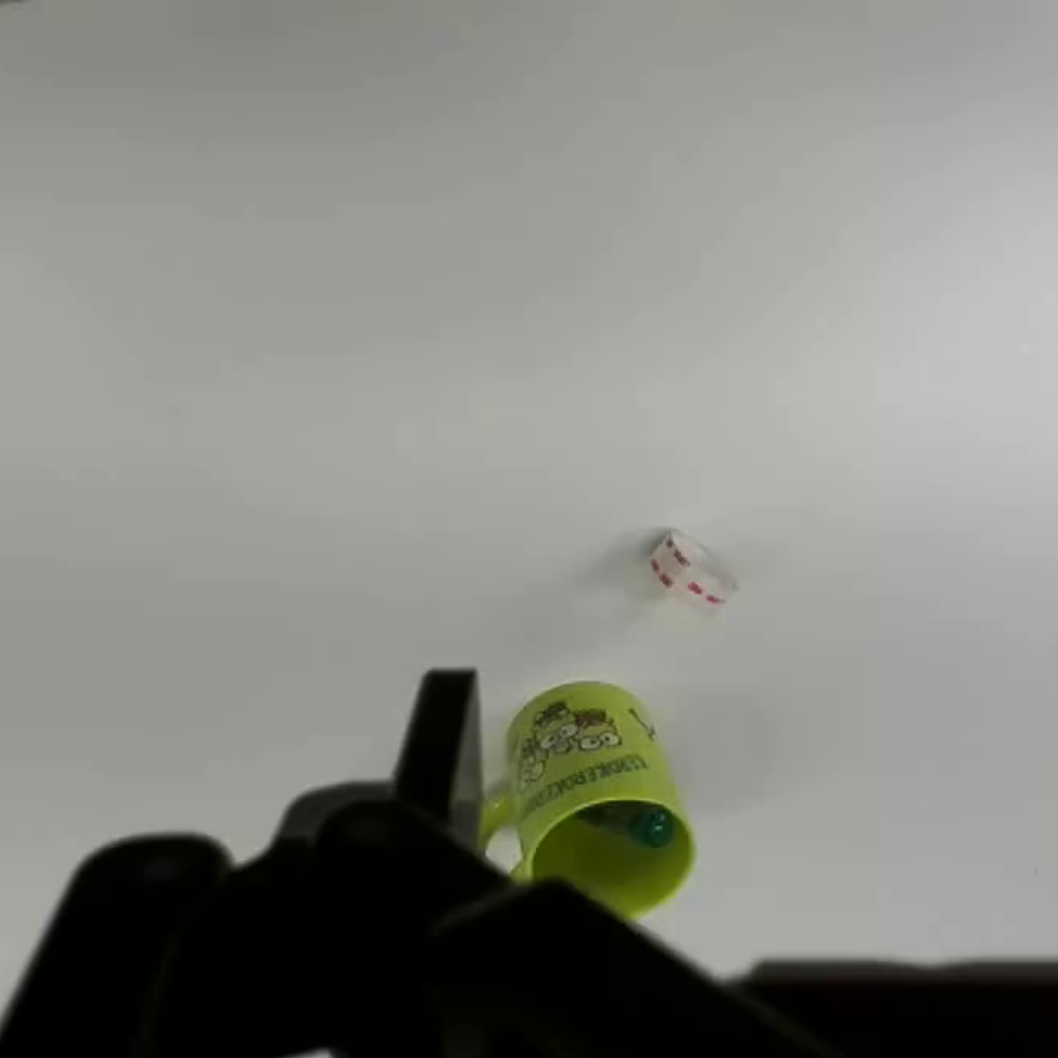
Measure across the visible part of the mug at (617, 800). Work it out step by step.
True size ≈ 9.9 cm
Edge pixels: (508, 761), (687, 825)
Size in the image = √((687 - 508)² + (825 - 761)²) = 190 px
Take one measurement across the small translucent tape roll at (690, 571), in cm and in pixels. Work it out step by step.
True size ≈ 4.3 cm
Edge pixels: (657, 547), (728, 600)
Size in the image = √((728 - 657)² + (600 - 547)²) = 89 px
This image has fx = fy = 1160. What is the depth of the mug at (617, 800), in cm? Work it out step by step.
Distance = focal length × true size / size in the image = 1160 × 9.9 / 190 = 60.4 cm
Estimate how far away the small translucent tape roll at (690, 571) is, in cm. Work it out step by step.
Distance = focal length × true size / size in the image = 1160 × 4.3 / 89 = 56.0 cm
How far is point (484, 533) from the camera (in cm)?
57.0
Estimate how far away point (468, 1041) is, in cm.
9.6
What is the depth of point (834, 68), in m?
0.48
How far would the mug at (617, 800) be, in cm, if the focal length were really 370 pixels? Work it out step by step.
Distance = focal length × true size / size in the image = 370 × 9.9 / 190 = 19.3 cm
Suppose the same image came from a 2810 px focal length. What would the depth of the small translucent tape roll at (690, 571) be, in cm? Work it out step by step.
Distance = focal length × true size / size in the image = 2810 × 4.3 / 89 = 135.8 cm
